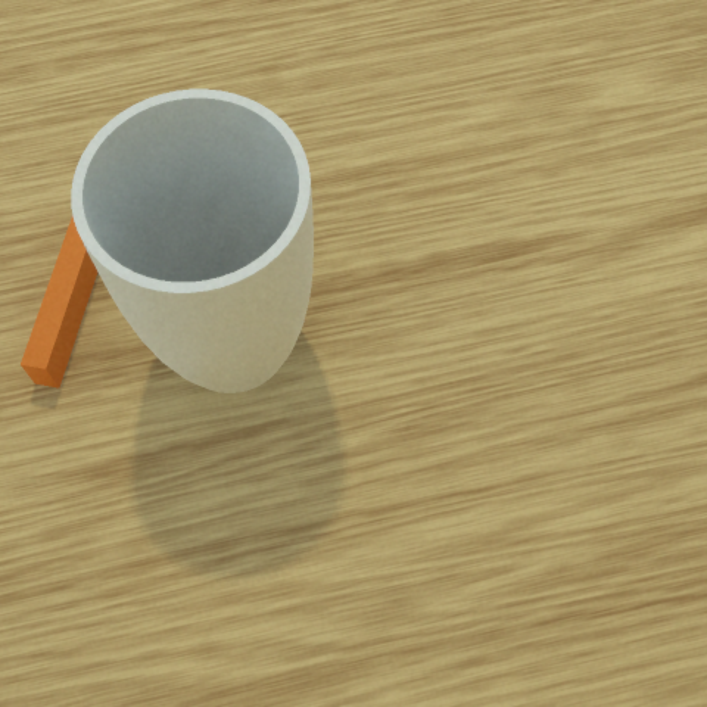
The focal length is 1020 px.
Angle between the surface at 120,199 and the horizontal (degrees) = 88
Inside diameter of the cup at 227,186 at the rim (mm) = 63
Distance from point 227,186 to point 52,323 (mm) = 87
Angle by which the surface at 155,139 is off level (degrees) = 89
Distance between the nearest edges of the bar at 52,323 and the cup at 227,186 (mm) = 32
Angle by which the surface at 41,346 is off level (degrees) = 0
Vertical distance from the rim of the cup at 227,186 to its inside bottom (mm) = 100
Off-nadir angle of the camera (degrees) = 24
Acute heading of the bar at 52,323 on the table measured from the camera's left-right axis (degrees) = 79
